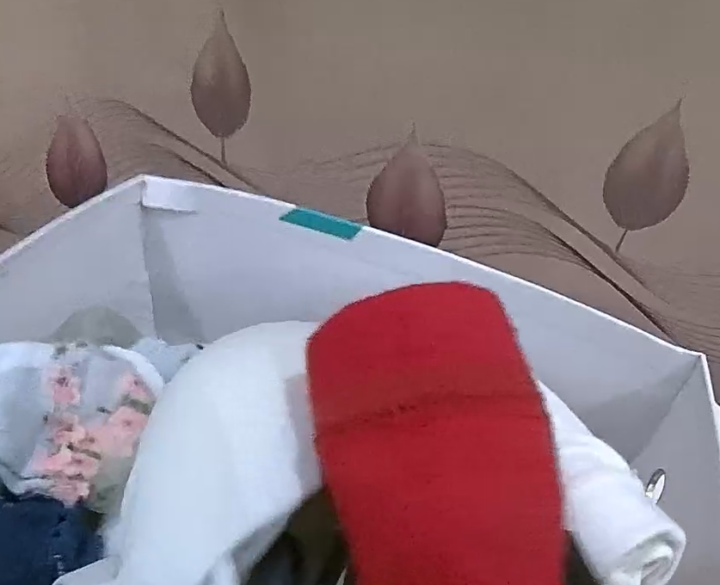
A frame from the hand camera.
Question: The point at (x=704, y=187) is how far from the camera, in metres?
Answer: 0.283

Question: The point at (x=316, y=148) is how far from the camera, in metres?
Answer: 0.367

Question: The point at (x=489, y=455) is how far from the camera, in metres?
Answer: 0.086

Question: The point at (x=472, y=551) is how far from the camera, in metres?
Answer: 0.077

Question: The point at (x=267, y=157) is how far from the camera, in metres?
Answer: 0.384

